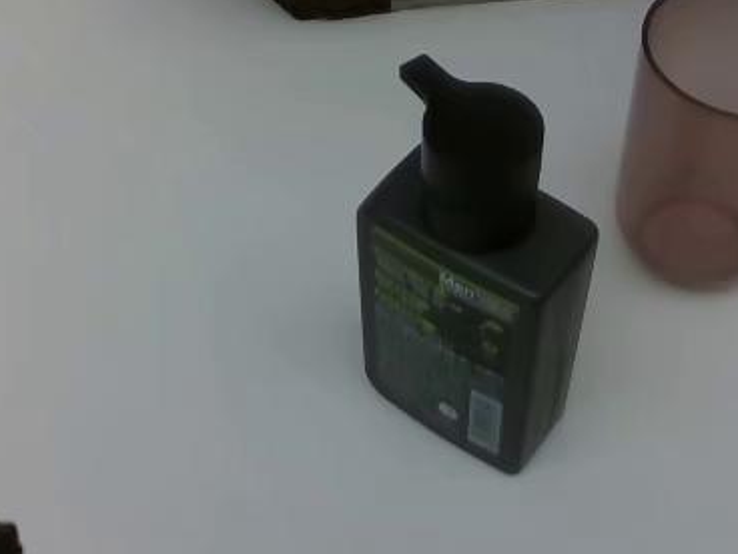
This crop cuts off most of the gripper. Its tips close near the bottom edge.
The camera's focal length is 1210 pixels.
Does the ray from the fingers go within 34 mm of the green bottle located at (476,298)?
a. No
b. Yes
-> a
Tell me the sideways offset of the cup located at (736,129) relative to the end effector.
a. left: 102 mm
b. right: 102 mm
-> b
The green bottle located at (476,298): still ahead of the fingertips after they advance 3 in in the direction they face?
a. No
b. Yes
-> b
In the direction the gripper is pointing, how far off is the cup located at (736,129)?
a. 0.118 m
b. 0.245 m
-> b
